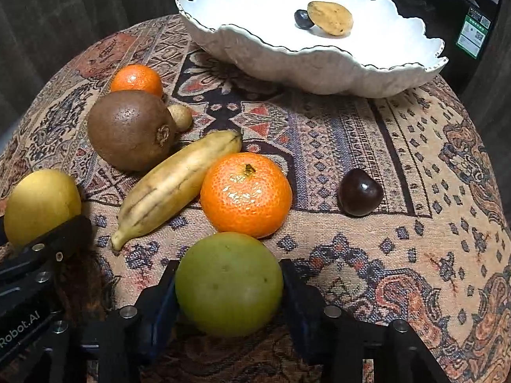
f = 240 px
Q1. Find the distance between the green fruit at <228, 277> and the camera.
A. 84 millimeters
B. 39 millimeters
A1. A

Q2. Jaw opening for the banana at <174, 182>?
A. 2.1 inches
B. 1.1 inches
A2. B

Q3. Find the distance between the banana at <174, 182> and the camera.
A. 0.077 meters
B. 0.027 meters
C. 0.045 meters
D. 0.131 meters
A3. D

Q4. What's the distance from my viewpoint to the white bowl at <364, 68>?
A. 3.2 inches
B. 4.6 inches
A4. B

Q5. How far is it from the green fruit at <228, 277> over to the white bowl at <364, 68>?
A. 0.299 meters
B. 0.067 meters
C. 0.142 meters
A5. C

